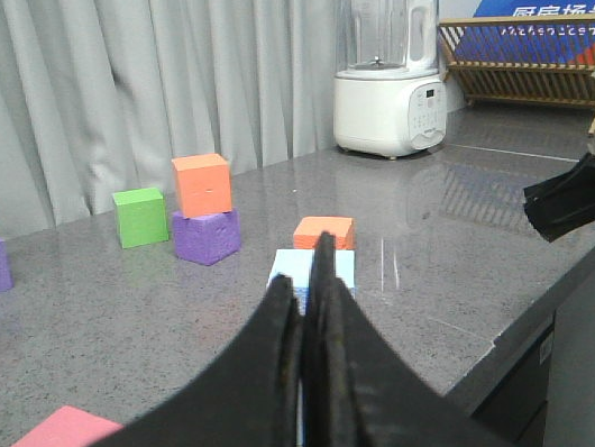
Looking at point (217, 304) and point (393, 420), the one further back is point (217, 304).
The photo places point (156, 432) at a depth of 6.3 cm.
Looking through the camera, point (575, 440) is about 119.7 cm away.
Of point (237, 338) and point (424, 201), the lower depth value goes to point (237, 338).
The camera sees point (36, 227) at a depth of 82.7 cm.
